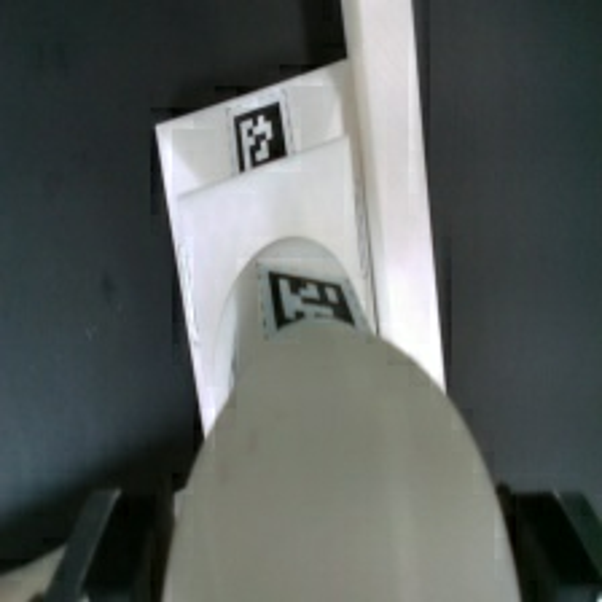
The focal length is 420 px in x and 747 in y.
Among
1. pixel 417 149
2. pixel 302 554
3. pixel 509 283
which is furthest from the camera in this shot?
pixel 509 283

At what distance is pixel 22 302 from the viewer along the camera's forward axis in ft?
0.625

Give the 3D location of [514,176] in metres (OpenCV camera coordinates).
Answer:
(0.103, -0.033, 0.209)

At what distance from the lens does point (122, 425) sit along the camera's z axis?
20.3cm

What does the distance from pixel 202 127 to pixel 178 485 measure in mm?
99

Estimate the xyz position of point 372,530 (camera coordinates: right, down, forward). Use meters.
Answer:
(0.010, 0.020, 0.063)

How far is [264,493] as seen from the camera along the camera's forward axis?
6.5 cm

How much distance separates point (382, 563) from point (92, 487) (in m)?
0.185

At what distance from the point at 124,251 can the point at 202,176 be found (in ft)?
0.151

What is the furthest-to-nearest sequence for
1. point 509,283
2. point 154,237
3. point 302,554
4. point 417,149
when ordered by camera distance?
point 509,283 → point 154,237 → point 417,149 → point 302,554

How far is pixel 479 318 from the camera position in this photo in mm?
217

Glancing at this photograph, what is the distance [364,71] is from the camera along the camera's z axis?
0.549 feet

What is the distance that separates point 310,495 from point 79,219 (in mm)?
164

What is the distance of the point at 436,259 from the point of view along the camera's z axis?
8.27 inches

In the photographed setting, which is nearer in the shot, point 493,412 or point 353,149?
point 353,149

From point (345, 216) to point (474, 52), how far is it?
0.103 metres

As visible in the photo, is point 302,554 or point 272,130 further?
point 272,130

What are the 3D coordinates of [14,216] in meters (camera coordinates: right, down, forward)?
(-0.127, -0.020, 0.185)

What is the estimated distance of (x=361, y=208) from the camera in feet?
0.619

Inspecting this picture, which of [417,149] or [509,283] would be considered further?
[509,283]

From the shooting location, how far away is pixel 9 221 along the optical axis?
185mm

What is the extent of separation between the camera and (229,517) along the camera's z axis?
0.063 metres
